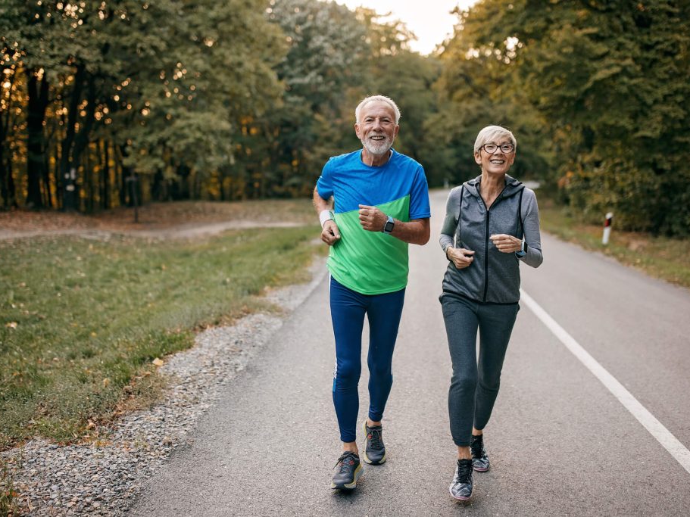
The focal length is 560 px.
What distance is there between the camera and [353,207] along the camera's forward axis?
332 cm

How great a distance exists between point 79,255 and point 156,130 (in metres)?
9.19

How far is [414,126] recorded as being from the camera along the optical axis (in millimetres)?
51226

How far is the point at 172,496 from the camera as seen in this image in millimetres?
3176

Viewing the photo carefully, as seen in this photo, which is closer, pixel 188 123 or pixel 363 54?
pixel 188 123

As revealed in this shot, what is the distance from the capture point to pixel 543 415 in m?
4.31

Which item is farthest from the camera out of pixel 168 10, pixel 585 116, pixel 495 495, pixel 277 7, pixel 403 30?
pixel 403 30

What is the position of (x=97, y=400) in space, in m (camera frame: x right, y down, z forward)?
(-1.91, 1.10, 4.34)

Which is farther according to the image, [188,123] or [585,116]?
[188,123]

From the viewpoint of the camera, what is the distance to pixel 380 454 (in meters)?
3.61

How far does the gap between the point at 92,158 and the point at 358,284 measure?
1533 inches

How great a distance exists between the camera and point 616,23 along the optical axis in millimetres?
14996

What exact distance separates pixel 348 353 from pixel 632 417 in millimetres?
2461

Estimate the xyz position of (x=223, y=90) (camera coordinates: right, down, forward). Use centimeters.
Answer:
(-508, -702, 2339)

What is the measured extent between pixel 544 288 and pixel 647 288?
1.88 m

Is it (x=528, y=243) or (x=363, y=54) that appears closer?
(x=528, y=243)

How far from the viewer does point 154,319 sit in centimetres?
721

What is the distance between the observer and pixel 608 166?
17044 mm

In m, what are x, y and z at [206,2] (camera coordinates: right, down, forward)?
(-5.31, -9.82, 21.50)

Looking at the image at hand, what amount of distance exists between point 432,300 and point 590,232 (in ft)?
39.8

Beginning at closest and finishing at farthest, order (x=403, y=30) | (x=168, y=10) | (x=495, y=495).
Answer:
(x=495, y=495) < (x=168, y=10) < (x=403, y=30)

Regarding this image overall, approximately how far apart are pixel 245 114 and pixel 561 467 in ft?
87.1

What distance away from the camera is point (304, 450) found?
147 inches
